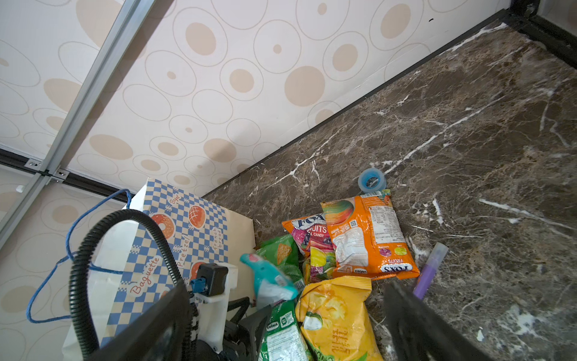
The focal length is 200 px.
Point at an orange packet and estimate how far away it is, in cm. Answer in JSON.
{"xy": [371, 250], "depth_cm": 32.9}
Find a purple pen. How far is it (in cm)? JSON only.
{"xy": [429, 268], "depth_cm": 29.2}
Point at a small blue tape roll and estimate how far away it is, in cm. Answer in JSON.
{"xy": [371, 178], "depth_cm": 40.4}
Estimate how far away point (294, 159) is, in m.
0.573
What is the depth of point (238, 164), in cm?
72.9
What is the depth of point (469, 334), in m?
0.253
